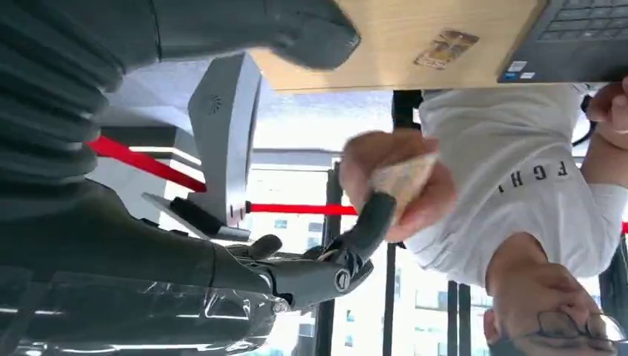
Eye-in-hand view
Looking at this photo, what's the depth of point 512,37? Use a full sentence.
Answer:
Along the camera's viewing axis, point 512,37 is 41.1 cm out.
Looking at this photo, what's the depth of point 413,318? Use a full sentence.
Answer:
Along the camera's viewing axis, point 413,318 is 336.2 cm out.
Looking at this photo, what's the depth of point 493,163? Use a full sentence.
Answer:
Along the camera's viewing axis, point 493,163 is 67.9 cm out.
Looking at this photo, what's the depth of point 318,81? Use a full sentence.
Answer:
Along the camera's viewing axis, point 318,81 is 56.9 cm out.
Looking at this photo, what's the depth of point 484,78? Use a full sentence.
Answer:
Along the camera's viewing axis, point 484,78 is 51.3 cm out.
